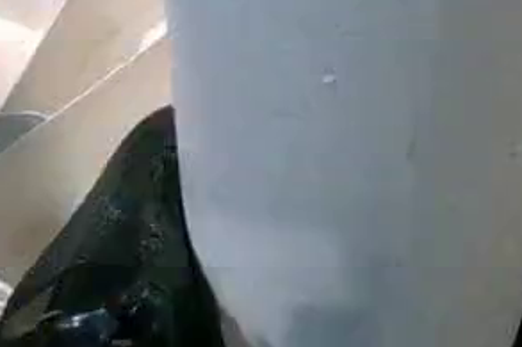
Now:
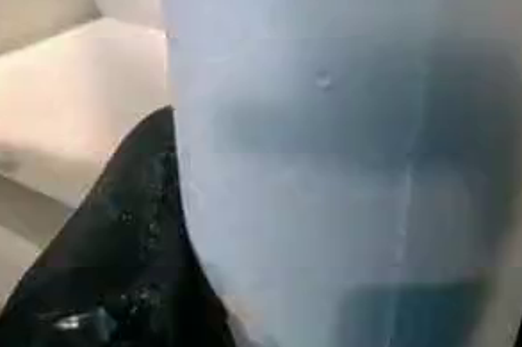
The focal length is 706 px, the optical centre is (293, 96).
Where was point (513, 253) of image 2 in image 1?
on the gripper
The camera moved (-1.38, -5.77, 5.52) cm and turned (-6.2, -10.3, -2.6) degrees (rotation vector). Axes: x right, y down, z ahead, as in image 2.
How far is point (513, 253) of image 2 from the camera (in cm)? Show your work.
Same point in image 1: it moves with the camera, so can't triangulate
Depth ≈ 6.3 cm
